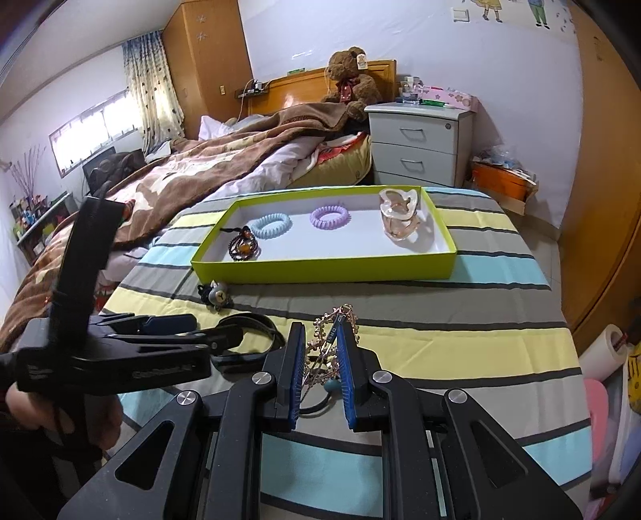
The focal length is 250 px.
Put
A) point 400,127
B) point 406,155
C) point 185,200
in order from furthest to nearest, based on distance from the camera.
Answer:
1. point 406,155
2. point 400,127
3. point 185,200

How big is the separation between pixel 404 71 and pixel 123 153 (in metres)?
2.52

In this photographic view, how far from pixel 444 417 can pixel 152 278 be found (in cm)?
36.6

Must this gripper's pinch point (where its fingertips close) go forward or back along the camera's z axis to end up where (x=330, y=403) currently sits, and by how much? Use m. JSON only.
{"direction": "forward", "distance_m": 0.025}

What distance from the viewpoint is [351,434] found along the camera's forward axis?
0.14 meters

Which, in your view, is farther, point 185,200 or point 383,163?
point 383,163

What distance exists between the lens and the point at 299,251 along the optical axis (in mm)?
284

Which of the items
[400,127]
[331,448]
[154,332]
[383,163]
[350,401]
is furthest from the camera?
[383,163]

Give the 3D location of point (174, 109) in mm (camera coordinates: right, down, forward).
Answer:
(-1554, -1712, 1891)

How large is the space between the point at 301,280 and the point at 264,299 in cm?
4.1

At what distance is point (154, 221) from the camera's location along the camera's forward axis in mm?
569

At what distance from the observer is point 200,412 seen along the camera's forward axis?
6.1cm

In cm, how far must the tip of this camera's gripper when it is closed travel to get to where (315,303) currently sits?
9.8

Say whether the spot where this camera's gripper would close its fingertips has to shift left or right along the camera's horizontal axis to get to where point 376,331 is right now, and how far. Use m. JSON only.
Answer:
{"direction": "right", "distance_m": 0.046}

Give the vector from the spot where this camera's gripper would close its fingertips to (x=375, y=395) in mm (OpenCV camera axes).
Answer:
(18, 5, -57)

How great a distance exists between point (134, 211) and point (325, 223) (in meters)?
0.79

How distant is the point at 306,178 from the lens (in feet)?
2.82

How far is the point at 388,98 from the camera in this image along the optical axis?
106.4 cm

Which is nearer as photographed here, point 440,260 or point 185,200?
point 440,260

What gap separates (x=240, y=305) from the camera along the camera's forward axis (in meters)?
0.24

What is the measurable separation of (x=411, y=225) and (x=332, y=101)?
1.16m

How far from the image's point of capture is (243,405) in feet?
0.20

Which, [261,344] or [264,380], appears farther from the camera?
[261,344]

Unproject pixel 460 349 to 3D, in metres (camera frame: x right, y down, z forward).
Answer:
(0.112, 0.064, 0.165)

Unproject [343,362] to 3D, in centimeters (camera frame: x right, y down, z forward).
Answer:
(0.9, 3.5, 8.7)

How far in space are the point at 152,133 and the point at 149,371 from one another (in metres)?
2.88

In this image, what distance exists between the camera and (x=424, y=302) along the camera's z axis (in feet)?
0.68
